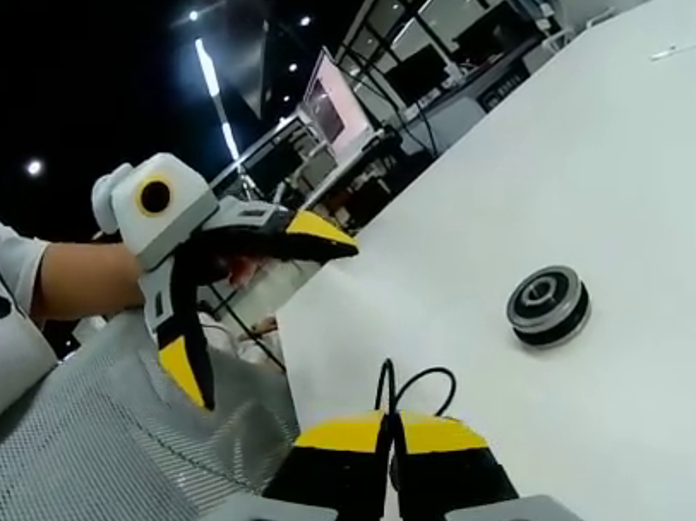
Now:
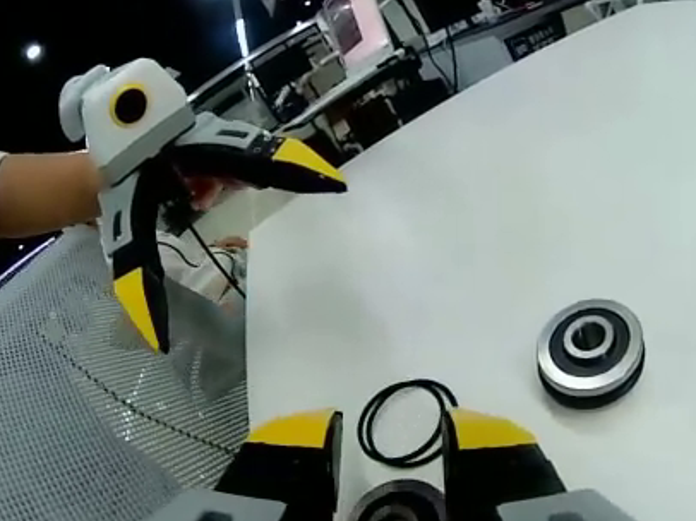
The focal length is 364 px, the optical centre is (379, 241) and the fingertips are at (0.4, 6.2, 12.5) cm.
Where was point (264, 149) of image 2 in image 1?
[280, 224]
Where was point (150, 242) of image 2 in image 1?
[190, 315]
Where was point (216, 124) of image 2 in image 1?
[238, 206]
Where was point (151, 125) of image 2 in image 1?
[178, 213]
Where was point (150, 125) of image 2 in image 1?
[176, 213]
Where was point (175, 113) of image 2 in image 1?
[199, 200]
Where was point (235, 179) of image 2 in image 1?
[261, 256]
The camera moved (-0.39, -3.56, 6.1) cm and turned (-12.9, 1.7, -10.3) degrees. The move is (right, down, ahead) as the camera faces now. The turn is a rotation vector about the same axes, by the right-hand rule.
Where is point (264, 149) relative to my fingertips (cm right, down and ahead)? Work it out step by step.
Same point in image 1: (280, 224)
Lens distortion: too large to triangulate
Depth by eye ≈ 20.9 cm
Right of the camera ≈ -7.0 cm
Down from the camera ≈ -5.6 cm
From the fingertips = (right, down, depth) − fingertips = (-7.0, -5.6, 20.9) − (0.4, 6.2, 12.5) = (-7.4, -11.8, 8.4) cm
Between the fingers? no
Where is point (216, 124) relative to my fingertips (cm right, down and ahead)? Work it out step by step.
Same point in image 1: (238, 206)
Lens distortion: too large to triangulate
Depth by eye ≈ 22.7 cm
Right of the camera ≈ -11.4 cm
Down from the camera ≈ -8.2 cm
From the fingertips = (right, down, depth) − fingertips = (-11.4, -8.2, 22.7) − (0.4, 6.2, 12.5) = (-11.8, -14.4, 10.2) cm
Between the fingers? no
